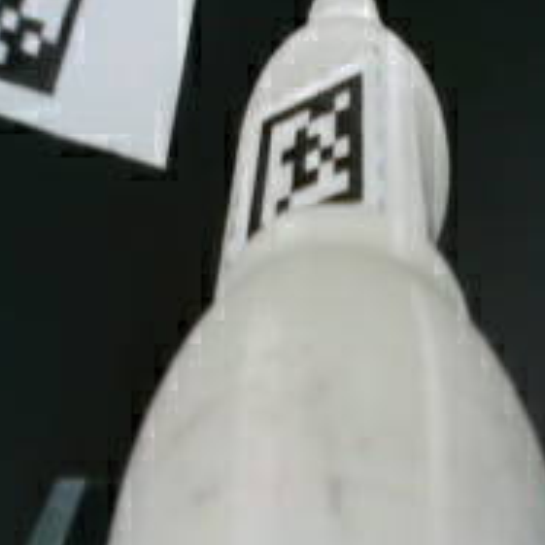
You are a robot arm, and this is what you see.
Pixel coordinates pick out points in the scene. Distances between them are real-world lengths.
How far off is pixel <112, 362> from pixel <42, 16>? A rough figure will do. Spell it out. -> eleven centimetres
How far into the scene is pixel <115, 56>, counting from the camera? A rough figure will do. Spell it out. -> twenty-two centimetres
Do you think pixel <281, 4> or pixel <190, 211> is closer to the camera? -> pixel <190, 211>
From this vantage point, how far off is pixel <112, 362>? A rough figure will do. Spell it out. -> seventeen centimetres
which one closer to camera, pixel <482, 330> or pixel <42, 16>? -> pixel <482, 330>
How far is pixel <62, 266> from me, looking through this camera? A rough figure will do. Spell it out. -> eighteen centimetres
